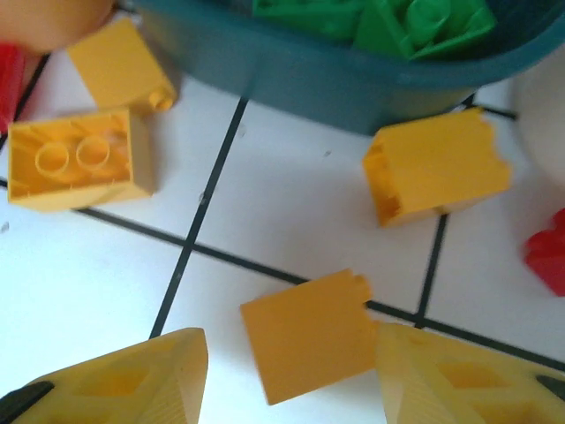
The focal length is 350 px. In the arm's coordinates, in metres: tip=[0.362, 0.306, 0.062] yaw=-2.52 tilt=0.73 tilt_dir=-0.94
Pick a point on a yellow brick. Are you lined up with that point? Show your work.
Yellow brick: at (305, 341)
Spot straight below the gripper: (290, 338)
Offset right in the picture ≈ 0.005 m
Offset up in the picture ≈ -0.001 m
Picture right, in the arm's axes = (cos(yaw), sin(yaw)) = (cos(-2.52), sin(-2.52)) = (-0.813, -0.582)
Picture up, in the arm's axes = (-sin(yaw), cos(yaw)) = (0.582, -0.813)
Move = offset right * picture right + offset up * picture up = 0.005 * (-0.813, -0.582) + (-0.001) * (0.582, -0.813) = (-0.005, -0.002) m
Goal = tip + move = (0.362, 0.306) + (-0.005, -0.002) = (0.357, 0.304) m
Length of the move = sqrt((-0.005)^2 + (-0.002)^2) = 0.005 m
Lined up (within 0.02 m)? 0.005 < 0.02, so yes
